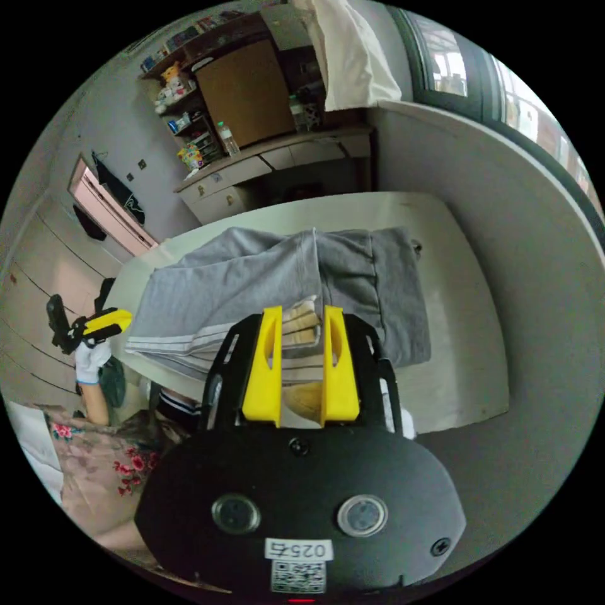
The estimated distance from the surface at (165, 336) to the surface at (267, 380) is 32 cm.
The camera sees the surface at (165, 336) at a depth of 27 cm.
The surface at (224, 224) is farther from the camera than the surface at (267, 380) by 33 cm.
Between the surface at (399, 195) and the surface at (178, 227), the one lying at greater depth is the surface at (178, 227).
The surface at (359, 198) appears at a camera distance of 32 cm.
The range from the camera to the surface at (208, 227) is 43 cm.
